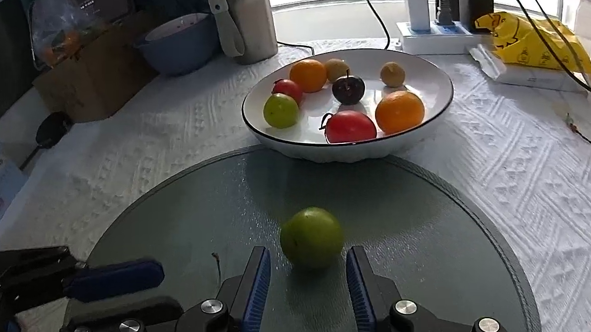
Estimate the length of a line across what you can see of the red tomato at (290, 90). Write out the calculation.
Actual span ~ 2.8 cm
Endpoints: (274, 83), (303, 96)
Apparent span = sqrt((303 - 274)**2 + (96 - 83)**2) = 32 px
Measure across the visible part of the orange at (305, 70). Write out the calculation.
Actual span ~ 3.5 cm
Endpoints: (296, 62), (323, 86)
Apparent span = sqrt((323 - 296)**2 + (86 - 62)**2) = 36 px
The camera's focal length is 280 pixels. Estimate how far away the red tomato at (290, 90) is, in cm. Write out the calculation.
Depth = focal length * actual span / apparent span = 280 * 2.8 / 32 = 24.5 cm
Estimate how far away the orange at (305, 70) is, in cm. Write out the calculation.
Depth = focal length * actual span / apparent span = 280 * 3.5 / 36 = 27.2 cm
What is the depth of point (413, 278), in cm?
12.9
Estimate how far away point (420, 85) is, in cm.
23.3
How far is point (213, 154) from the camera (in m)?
0.246
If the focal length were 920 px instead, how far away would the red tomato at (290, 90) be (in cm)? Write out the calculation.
Depth = focal length * actual span / apparent span = 920 * 2.8 / 32 = 80.5 cm
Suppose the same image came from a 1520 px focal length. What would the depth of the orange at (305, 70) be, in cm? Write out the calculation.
Depth = focal length * actual span / apparent span = 1520 * 3.5 / 36 = 147.8 cm
